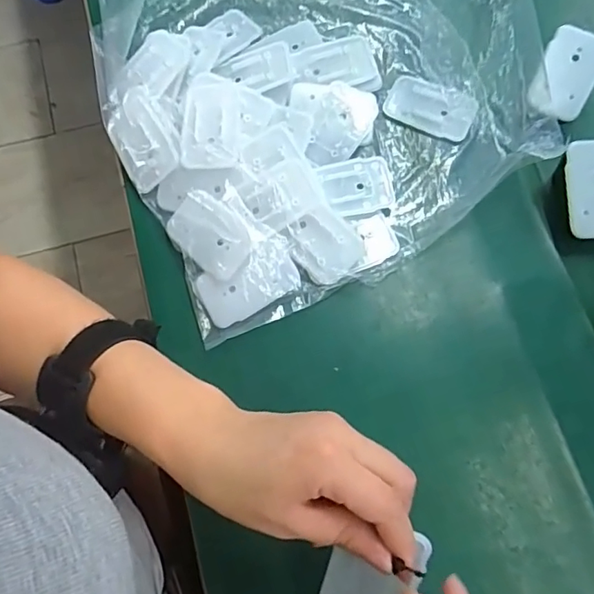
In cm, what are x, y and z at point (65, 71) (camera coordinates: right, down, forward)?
(-54.3, -53.0, 124.7)

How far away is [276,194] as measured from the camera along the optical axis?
1.227 feet

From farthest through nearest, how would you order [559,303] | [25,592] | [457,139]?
[457,139]
[559,303]
[25,592]

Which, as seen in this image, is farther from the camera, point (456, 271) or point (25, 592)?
point (456, 271)

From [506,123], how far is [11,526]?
36.3cm

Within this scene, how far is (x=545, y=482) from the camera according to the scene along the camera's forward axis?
0.340 metres

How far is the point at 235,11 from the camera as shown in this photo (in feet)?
1.487

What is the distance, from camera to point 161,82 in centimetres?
41.4

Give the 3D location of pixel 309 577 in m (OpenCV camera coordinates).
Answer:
(0.008, 0.176, 0.333)

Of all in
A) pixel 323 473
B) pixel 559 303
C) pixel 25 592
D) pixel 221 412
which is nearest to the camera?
pixel 25 592

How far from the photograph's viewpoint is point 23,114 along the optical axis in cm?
121.6

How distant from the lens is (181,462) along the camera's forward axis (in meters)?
0.268

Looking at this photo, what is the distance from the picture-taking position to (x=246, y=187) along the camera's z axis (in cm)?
38.3

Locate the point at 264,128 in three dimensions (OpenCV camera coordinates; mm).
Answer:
(-24, -127, 400)

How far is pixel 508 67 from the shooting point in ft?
1.142

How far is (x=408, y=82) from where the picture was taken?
0.424 meters

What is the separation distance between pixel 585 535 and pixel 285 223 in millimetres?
277

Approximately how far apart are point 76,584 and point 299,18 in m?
0.430

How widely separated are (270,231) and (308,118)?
9.9 centimetres

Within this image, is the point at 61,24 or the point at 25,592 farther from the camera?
the point at 61,24

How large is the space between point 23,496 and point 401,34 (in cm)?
42.4

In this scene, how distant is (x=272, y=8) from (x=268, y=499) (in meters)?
0.398

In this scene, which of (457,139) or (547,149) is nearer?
(547,149)
